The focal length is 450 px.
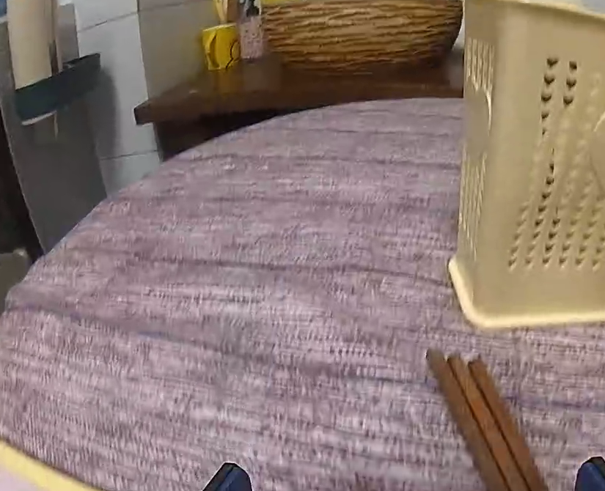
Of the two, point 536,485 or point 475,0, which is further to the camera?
point 475,0

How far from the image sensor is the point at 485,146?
0.17 metres

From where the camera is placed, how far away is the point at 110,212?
1.239 ft

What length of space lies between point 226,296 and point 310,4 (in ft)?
1.99

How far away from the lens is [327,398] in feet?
0.60

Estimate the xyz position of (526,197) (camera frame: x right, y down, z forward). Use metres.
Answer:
(0.089, -0.023, 0.168)

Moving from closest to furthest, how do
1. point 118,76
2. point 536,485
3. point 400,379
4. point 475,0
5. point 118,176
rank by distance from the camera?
point 536,485
point 475,0
point 400,379
point 118,76
point 118,176

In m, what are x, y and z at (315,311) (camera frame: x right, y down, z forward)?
(0.007, 0.034, 0.231)

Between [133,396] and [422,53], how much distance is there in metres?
0.73

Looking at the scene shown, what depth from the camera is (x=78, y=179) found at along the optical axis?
2.872 feet

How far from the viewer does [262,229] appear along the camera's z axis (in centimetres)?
31.1

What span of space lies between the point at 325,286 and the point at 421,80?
0.57 m

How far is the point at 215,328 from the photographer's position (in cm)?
23.1

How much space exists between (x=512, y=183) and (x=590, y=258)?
6.1 cm

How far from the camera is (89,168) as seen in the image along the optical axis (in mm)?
911

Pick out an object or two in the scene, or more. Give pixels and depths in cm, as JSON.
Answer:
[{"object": "woven basin", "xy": [360, 30], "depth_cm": 68.1}, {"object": "cream utensil holder", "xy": [603, 172], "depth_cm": 15.3}, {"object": "round table", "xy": [267, 304], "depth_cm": 24.2}]

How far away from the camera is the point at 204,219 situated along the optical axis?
337mm

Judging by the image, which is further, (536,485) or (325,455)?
(325,455)
